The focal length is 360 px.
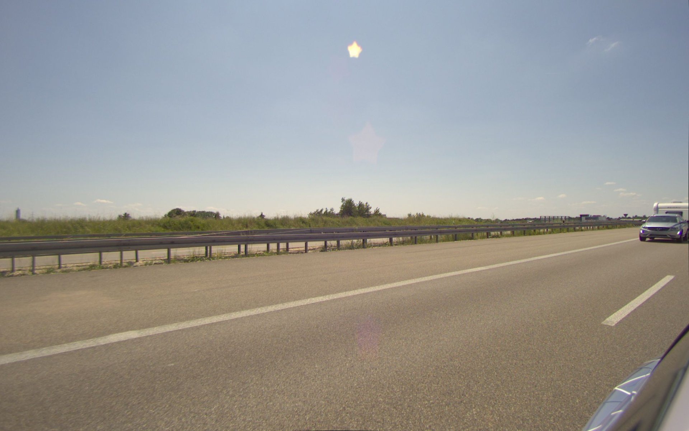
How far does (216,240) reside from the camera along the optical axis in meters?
12.2

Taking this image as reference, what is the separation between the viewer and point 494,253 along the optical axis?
13.5 m

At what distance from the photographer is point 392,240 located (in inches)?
725

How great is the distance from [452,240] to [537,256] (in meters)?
8.68

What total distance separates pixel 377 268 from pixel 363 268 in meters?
0.38

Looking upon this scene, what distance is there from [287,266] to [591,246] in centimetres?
1481

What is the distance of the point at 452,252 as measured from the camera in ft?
45.6

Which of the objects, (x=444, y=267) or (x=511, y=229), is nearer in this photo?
(x=444, y=267)

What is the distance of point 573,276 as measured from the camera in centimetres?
851

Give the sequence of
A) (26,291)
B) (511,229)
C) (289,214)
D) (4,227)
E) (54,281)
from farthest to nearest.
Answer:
1. (289,214)
2. (511,229)
3. (4,227)
4. (54,281)
5. (26,291)

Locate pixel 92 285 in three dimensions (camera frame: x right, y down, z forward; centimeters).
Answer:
(-518, 149, 746)

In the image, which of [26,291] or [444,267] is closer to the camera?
[26,291]

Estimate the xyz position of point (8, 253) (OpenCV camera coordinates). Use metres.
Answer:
(-8.25, 1.00, 8.86)

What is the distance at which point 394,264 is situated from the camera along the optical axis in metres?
10.4

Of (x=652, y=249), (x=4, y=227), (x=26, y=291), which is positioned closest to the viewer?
(x=26, y=291)

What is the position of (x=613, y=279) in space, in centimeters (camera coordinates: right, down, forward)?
(623, 149, 812)

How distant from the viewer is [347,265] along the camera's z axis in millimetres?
10207

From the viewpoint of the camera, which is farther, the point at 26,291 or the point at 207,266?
the point at 207,266

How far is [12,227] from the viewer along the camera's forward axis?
784 inches

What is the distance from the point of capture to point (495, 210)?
27.1m

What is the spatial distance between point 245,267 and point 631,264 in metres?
11.3

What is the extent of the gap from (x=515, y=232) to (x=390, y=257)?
19.2 m

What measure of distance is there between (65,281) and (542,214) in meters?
66.5
